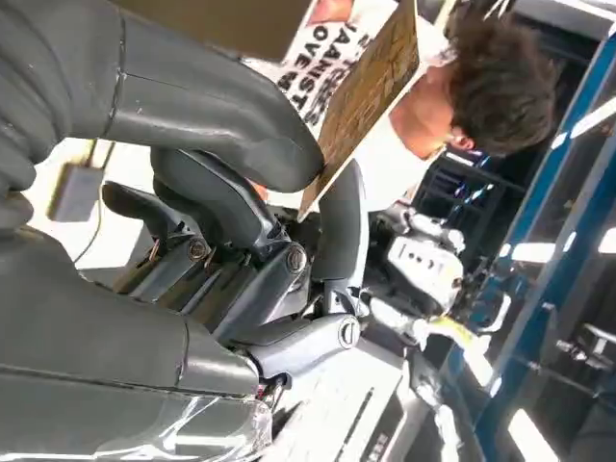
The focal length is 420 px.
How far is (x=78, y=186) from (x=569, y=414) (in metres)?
3.86

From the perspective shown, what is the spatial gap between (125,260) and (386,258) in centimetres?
159.6

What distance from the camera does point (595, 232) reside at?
401.2 centimetres

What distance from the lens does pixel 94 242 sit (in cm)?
56.0

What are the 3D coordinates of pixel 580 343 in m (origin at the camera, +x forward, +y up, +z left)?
(1.971, -0.549, -1.333)

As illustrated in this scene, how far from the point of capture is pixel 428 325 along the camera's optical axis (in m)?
1.99

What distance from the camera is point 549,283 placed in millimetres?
4040

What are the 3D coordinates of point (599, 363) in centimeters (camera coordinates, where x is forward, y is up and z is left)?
(188.4, -62.1, -136.5)

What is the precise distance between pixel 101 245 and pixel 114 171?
10.7 cm

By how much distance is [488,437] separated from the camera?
3.96 m

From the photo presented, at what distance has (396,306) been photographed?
206.8 cm

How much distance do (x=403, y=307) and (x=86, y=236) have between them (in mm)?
1759

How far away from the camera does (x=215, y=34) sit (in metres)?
0.32

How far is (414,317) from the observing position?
2.02 meters

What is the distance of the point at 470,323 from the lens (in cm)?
210.6

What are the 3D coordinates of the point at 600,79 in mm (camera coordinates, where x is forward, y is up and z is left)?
(5787, 2175, -4184)
